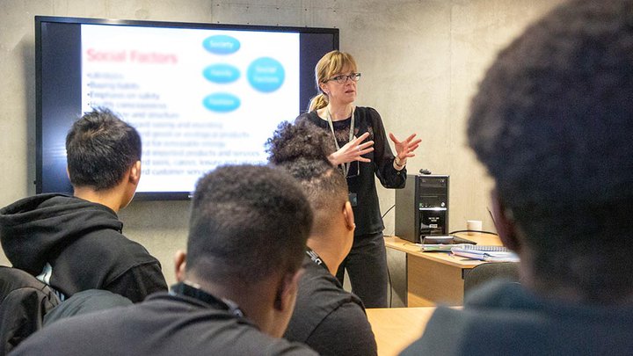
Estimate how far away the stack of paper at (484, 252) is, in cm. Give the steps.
Endpoints: (450, 251), (516, 255)
Physical span ≈ 35.4 cm
Apparent span = √((516 - 450)² + (255 - 251)²) = 66 px
Focal length ≈ 600 px
Depth = focal length · physical span / apparent span = 600 · 35.4 / 66 = 321.8 cm
